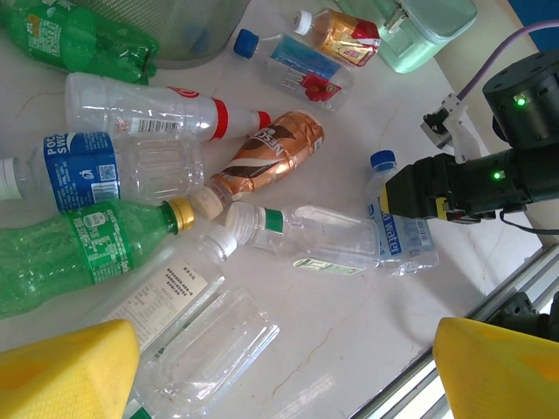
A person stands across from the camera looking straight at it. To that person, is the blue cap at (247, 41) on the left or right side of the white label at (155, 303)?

Left

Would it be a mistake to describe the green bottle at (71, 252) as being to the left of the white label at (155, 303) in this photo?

No

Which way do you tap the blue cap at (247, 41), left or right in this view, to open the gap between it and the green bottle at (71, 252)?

Right

